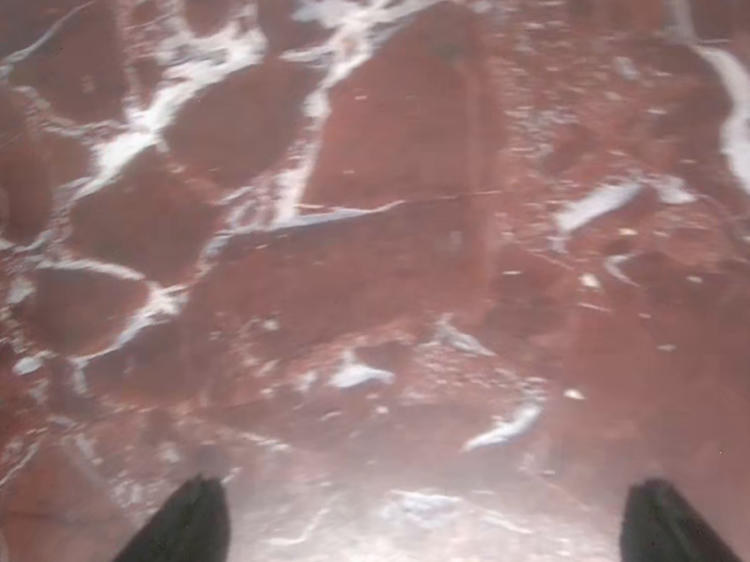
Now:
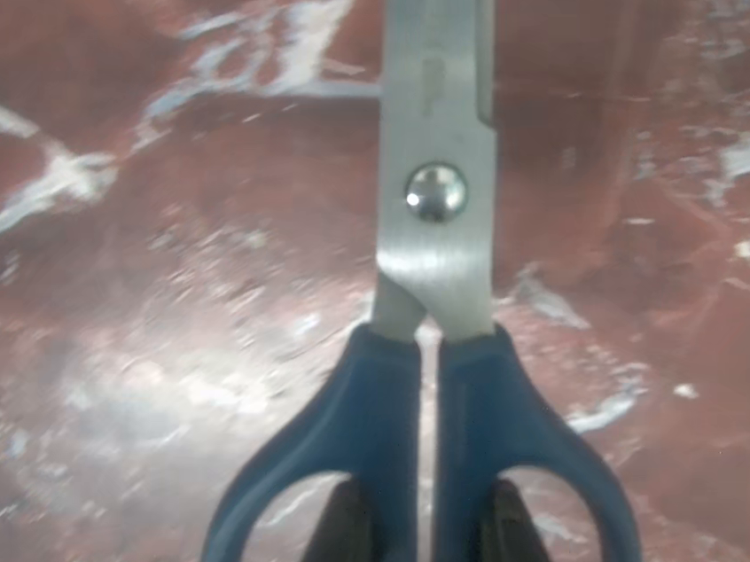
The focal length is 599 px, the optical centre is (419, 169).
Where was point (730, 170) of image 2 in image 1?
[564, 228]
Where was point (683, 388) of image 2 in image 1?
[572, 392]
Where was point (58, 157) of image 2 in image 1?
[155, 290]
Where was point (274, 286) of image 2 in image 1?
[284, 356]
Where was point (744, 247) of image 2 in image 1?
[587, 279]
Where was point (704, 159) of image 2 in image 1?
[544, 223]
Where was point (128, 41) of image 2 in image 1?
[190, 213]
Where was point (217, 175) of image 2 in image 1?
[245, 286]
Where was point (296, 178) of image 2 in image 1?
[291, 280]
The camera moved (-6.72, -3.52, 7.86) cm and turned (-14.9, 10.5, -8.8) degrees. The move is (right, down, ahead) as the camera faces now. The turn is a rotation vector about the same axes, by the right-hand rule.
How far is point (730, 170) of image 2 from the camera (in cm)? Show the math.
Same point in image 1: (564, 228)
Lens distortion: small
Corrected for the turn = (564, 228) rotated by (14.9, -10.5, 8.8) degrees = (453, 85)
Parallax in x = 453 − 730 = -277 px
Pixels from centre = 453 − 419 = 34 px
Depth = (focal length × move right − pixels from centre × move ahead) / parallax = (599 × (-6.72) − 34 × 7.86) / (-277) = (-4025.28 − 267.24) / (-277) = -4292.52 / (-277) = 15.5 cm
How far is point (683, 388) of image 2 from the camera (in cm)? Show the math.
Same point in image 1: (572, 392)
Lens distortion: small, but non-square pixels can throw off triangulation
Estimated depth ≈ 16.5 cm
